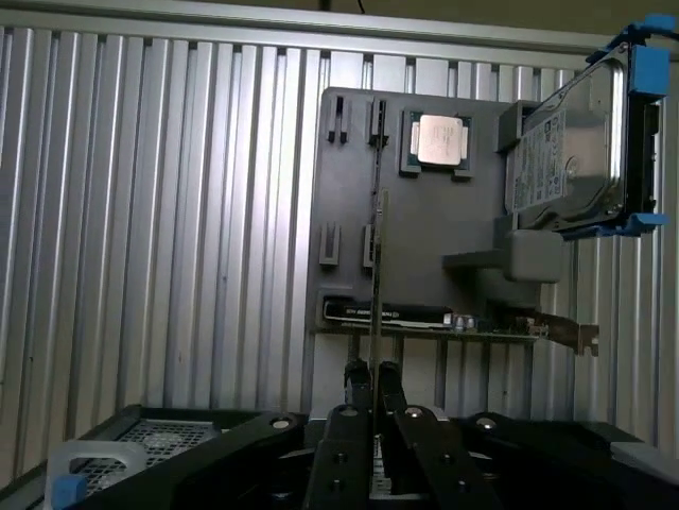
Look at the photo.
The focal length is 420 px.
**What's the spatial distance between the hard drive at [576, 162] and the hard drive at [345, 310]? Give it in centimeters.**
Just about 17.5 cm.

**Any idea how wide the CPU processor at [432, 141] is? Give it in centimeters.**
About 5.4 cm across.

